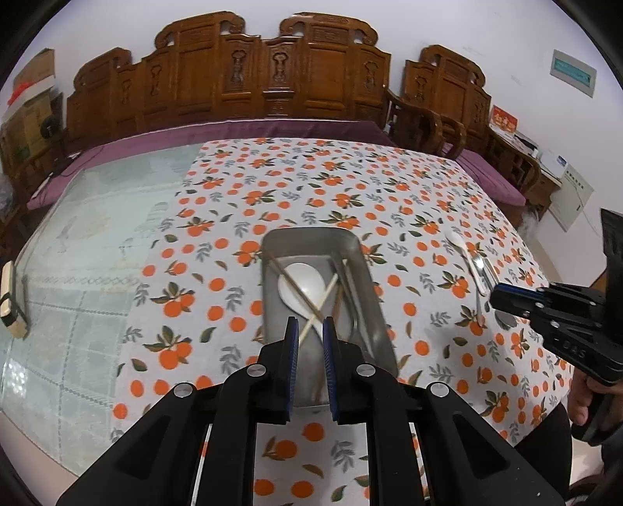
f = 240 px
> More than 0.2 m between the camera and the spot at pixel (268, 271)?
yes
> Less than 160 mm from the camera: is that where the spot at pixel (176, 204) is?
no
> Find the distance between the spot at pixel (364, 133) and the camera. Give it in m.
about 1.014 m
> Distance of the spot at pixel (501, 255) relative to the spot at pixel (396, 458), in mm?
about 543 mm
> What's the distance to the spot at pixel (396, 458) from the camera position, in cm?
about 4.3 cm
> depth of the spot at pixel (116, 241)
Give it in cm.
about 33.2 cm
